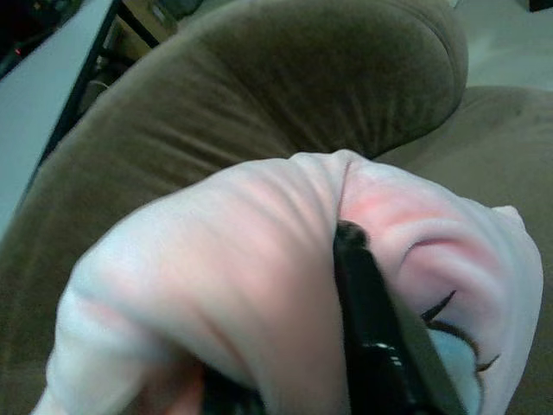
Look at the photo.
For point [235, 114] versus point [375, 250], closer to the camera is point [375, 250].
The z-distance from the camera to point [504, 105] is 527 mm.
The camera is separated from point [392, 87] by 498 mm.
